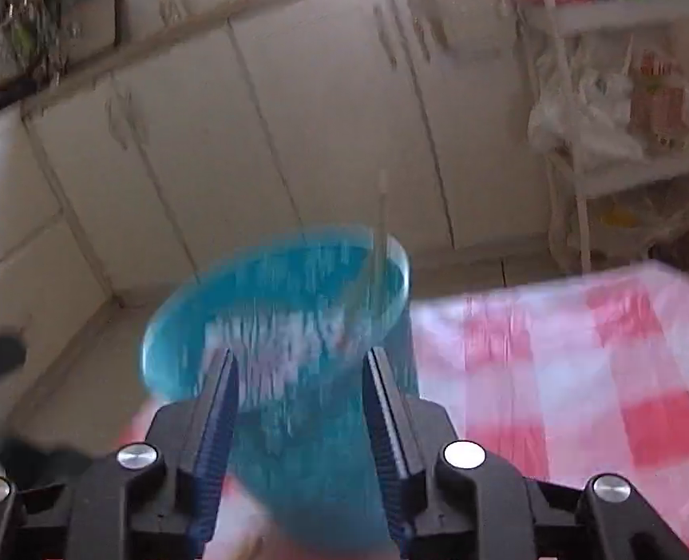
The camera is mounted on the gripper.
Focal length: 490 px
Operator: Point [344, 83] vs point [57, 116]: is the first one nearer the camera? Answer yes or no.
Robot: Yes
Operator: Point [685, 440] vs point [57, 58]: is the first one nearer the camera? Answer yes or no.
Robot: Yes
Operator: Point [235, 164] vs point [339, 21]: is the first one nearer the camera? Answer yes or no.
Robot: No
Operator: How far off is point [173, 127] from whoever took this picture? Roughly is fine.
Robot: 1.16m
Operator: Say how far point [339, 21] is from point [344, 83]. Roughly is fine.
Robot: 0.14m
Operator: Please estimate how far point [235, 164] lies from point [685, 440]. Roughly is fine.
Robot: 1.14m
